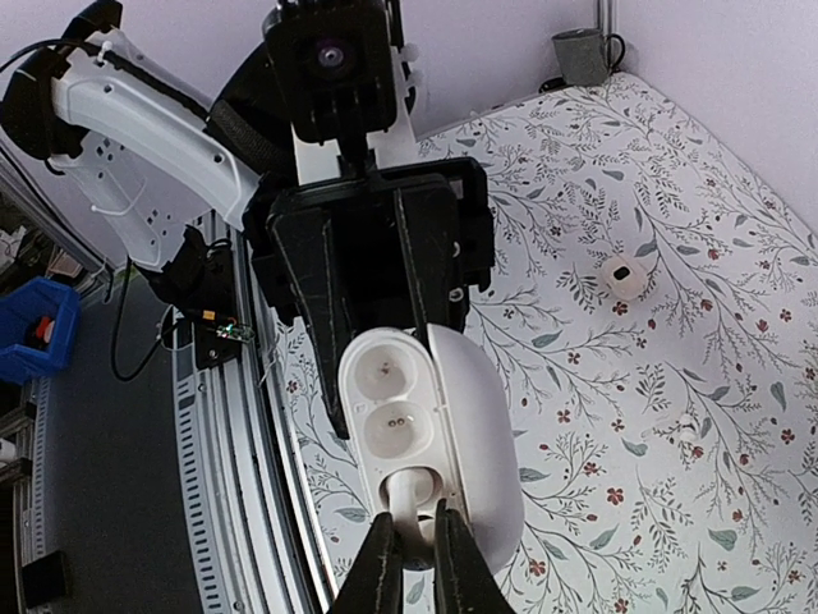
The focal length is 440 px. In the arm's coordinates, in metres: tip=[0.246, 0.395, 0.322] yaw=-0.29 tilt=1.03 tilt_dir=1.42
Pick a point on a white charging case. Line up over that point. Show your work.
White charging case: pixel (427, 412)
Where the gripper would land: (416, 527)
Gap right in the picture ≈ 0.005 m
Gap up in the picture ≈ 0.026 m
Picture right, in the arm's axes = (cos(yaw), sin(yaw)) = (cos(-0.29), sin(-0.29)) = (0.958, -0.286)
Picture up, in the arm's axes = (-sin(yaw), cos(yaw)) = (0.286, 0.958)
Move = gap right · picture right + gap up · picture up = 0.005 · (0.958, -0.286) + 0.026 · (0.286, 0.958) = (0.012, 0.023) m
Goal = tip + move = (0.246, 0.395) + (0.012, 0.023) = (0.258, 0.418) m
Length of the move = √(0.012² + 0.023²) = 0.026 m
Lined up before the move (within 0.02 m)? 0.026 ≥ 0.02, so no
